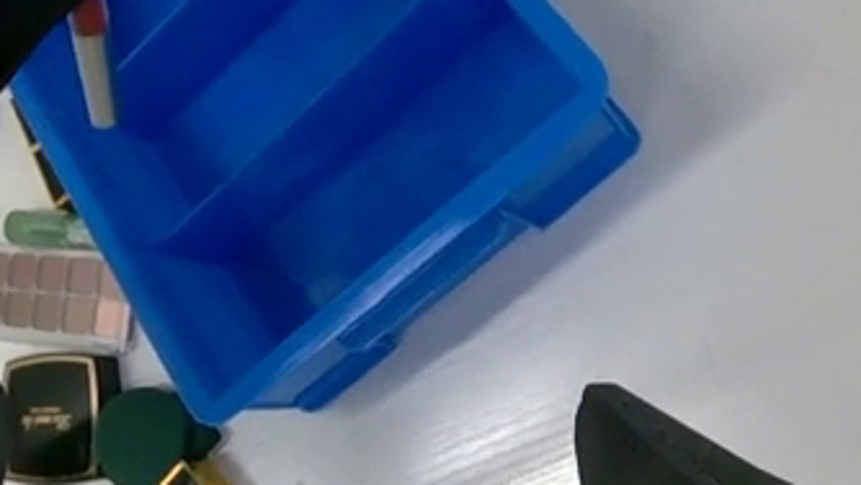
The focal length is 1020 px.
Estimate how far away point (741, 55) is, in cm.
39.4
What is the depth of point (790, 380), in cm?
37.3
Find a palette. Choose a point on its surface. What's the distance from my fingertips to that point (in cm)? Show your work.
Where the fingertips would meet: pixel (287, 406), depth: about 14.9 cm
Palette: pixel (50, 297), depth: about 53.7 cm
Ahead = object depth - fingertip depth = 53.7 - 14.9 = 38.8 cm
Right of the fingertips: about -14.1 cm
Down from the fingertips: about -0.8 cm
Total distance = sqrt(ahead^2 + right^2 + down^2) = sqrt(38.8^2 + (-14.1)^2 + (-0.8)^2) = 41.3 cm
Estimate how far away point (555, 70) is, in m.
0.422
